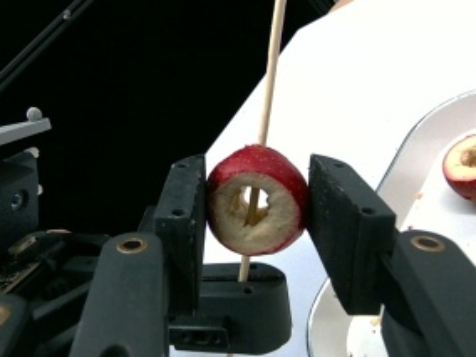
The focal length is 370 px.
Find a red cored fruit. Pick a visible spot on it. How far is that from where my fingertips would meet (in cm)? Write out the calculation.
Where the fingertips would meet: at (256, 183), depth ≈ 11.2 cm
Red cored fruit: at (255, 166), depth ≈ 9.0 cm
Ahead = object depth - fingertip depth = 9.0 - 11.2 = -2.2 cm
Right of the fingertips ≈ -0.2 cm
Down from the fingertips ≈ -0.5 cm
Distance = √(ahead² + right² + down²) = √((-2.2)² + (-0.2)² + (-0.5)²) = 2.3 cm
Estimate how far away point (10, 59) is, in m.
1.072
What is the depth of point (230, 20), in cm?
138.3
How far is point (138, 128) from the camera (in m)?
1.249
